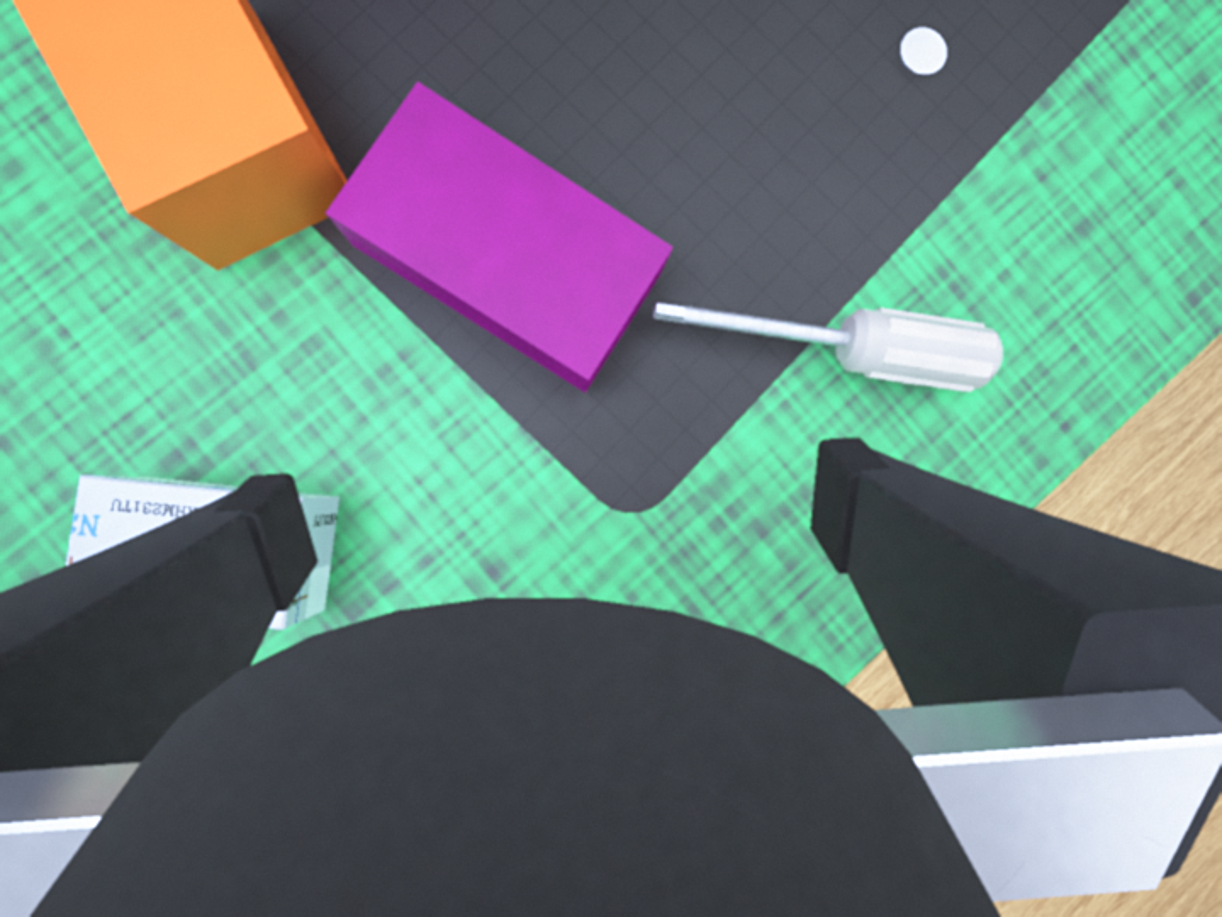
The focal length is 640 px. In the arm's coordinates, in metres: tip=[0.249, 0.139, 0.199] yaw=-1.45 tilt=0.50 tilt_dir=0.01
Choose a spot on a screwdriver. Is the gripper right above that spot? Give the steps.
Screwdriver: at (880, 343)
Spot straight below the gripper: (561, 497)
Gap right in the image ~ 0.109 m
Gap up in the image ~ 0.045 m
Image right, in the arm's axes = (cos(yaw), sin(yaw)) = (cos(-1.45), sin(-1.45)) = (0.121, -0.993)
Image up, in the arm's axes = (-sin(yaw), cos(yaw)) = (0.993, 0.121)
Move = gap right * image right + gap up * image up = 0.109 * (0.121, -0.993) + 0.045 * (0.993, 0.121) = (0.058, -0.103) m
New position = tip + move = (0.249, 0.139) + (0.058, -0.103) = (0.307, 0.036) m
Distance to move = sqrt(0.058**2 + (-0.103)**2) = 0.118 m
Lined up (within 0.02 m)? 0.118 >= 0.02, so no
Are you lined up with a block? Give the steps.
Block: at (499, 236)
Spot straight below the gripper: (561, 497)
Gap right in the image ~ -0.015 m
Gap up in the image ~ 0.083 m
Image right, in the arm's axes = (cos(yaw), sin(yaw)) = (cos(-1.45), sin(-1.45)) = (0.121, -0.993)
Image up, in the arm's axes = (-sin(yaw), cos(yaw)) = (0.993, 0.121)
Move = gap right * image right + gap up * image up = -0.015 * (0.121, -0.993) + 0.083 * (0.993, 0.121) = (0.081, 0.025) m
New position = tip + move = (0.249, 0.139) + (0.081, 0.025) = (0.330, 0.164) m
Distance to move = sqrt(0.081**2 + 0.025**2) = 0.085 m
Lined up (within 0.02 m)? 0.085 >= 0.02, so no
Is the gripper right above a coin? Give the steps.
Coin: at (922, 51)
Spot straight below the gripper: (561, 497)
Gap right in the image ~ 0.146 m
Gap up in the image ~ 0.161 m
Image right, in the arm's axes = (cos(yaw), sin(yaw)) = (cos(-1.45), sin(-1.45)) = (0.121, -0.993)
Image up, in the arm's axes = (-sin(yaw), cos(yaw)) = (0.993, 0.121)
Move = gap right * image right + gap up * image up = 0.146 * (0.121, -0.993) + 0.161 * (0.993, 0.121) = (0.178, -0.125) m
New position = tip + move = (0.249, 0.139) + (0.178, -0.125) = (0.427, 0.014) m
Distance to move = sqrt(0.178**2 + (-0.125)**2) = 0.218 m
Lined up (within 0.02 m)? 0.218 >= 0.02, so no
